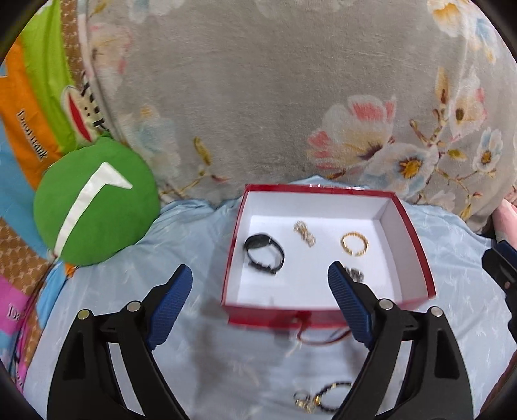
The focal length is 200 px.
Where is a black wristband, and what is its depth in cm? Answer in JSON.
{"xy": [257, 241], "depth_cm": 36.3}
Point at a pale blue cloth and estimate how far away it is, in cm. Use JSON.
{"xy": [225, 372], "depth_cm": 21.1}
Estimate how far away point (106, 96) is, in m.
0.298
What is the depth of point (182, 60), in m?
0.253
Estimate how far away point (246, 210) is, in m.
0.393
